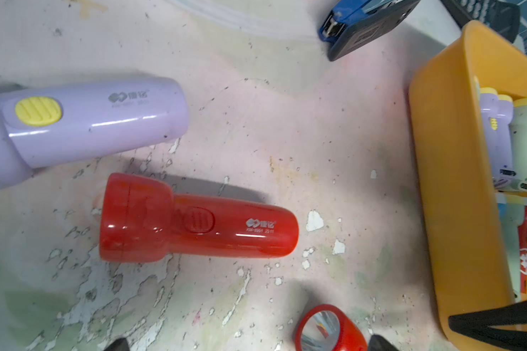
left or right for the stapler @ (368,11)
Right.
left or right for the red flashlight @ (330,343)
Right.
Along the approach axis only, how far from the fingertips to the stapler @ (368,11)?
25.6 cm.
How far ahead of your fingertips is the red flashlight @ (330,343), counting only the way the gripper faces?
4.5 cm.
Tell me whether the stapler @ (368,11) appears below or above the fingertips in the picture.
Above.
